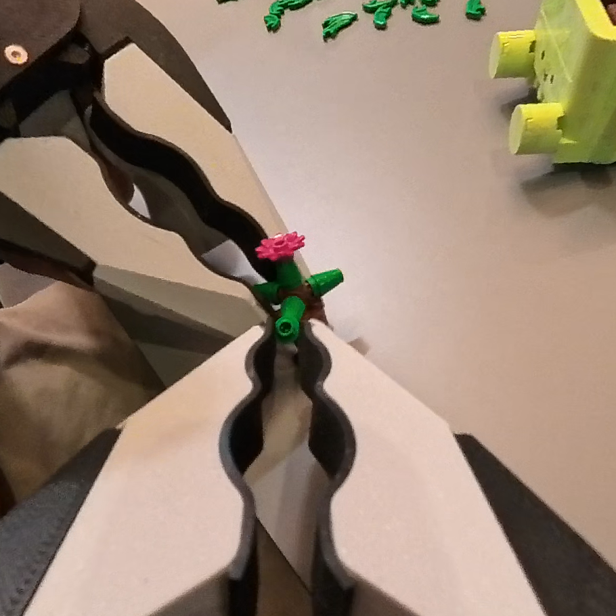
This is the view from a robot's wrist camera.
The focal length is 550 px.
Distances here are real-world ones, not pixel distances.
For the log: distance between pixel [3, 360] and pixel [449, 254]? Between pixel [3, 360] and pixel [449, 254], the distance is 265mm.
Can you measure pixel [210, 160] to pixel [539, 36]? Taking depth into account, pixel [210, 160] and pixel [539, 36] are 131mm apart.
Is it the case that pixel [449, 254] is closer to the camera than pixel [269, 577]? no
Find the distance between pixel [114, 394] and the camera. Looking through the camera, pixel [114, 394] is about 321mm away.
